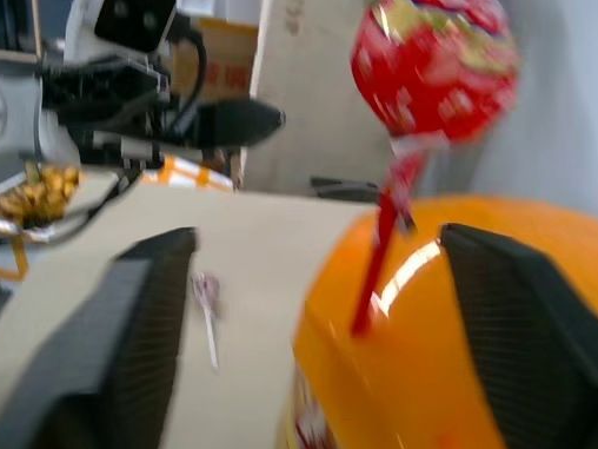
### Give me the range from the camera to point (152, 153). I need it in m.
It's roughly 0.258 m from the lens.

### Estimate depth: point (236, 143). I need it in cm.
25.1 cm or so.

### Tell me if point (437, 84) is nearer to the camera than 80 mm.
No

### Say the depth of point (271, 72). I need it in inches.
About 37.8 in.

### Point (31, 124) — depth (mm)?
The camera is 274 mm from point (31, 124).

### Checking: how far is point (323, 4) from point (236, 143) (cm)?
Estimated: 76.3 cm.

